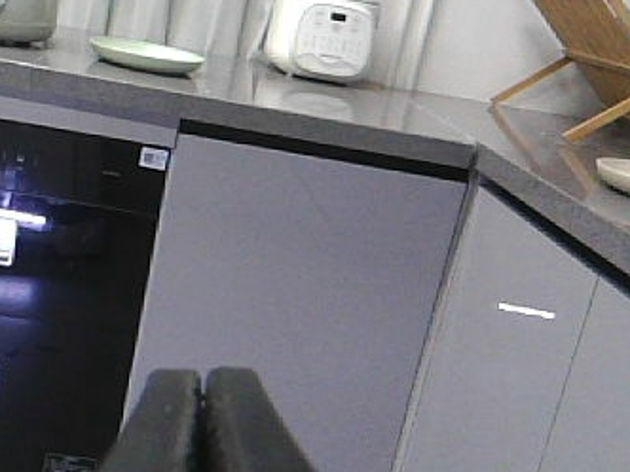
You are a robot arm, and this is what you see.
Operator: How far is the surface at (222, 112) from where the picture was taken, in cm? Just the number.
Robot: 139
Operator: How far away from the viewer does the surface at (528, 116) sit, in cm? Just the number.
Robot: 197
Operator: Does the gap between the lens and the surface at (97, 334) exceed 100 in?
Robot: no
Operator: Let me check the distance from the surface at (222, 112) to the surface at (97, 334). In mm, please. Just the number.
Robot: 416
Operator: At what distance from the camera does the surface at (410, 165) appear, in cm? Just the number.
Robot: 147
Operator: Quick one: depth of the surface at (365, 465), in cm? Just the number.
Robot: 163
